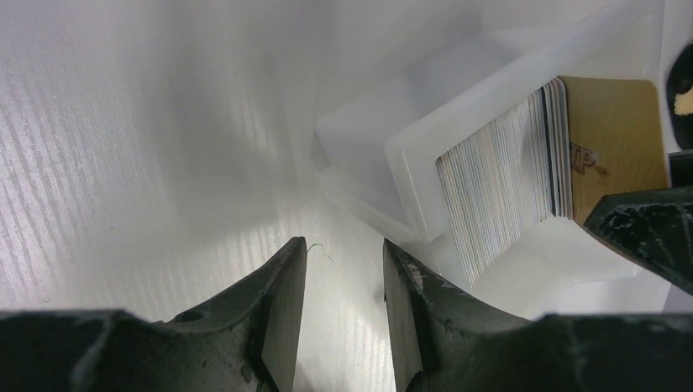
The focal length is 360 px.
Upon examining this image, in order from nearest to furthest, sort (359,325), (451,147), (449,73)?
(451,147) < (449,73) < (359,325)

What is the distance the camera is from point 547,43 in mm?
107

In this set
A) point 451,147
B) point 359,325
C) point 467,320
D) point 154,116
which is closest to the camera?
point 467,320

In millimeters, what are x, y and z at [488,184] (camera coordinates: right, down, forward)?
(44, -4, 111)

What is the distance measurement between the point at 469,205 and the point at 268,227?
0.290 feet

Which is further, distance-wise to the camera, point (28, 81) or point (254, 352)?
point (28, 81)

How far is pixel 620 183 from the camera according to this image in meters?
0.109

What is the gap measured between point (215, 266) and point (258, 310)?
87 mm

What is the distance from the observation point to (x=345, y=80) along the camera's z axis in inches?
6.19

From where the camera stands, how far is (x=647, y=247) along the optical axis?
88 millimetres

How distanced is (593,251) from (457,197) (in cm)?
14.6

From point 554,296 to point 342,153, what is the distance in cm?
16.7

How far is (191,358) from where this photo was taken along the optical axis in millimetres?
46

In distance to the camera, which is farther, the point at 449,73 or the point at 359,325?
the point at 359,325

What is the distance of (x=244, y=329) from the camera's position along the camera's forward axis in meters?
0.062

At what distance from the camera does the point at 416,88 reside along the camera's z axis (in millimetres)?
149

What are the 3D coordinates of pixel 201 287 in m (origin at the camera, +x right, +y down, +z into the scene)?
(-0.061, 0.039, 0.153)

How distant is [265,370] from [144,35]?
110 mm

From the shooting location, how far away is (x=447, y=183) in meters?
0.101

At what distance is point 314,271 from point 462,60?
0.391 feet

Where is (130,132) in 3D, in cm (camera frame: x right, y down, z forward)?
(-7.4, -2.2, 12.4)

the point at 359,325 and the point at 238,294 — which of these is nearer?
the point at 238,294

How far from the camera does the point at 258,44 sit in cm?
13.6
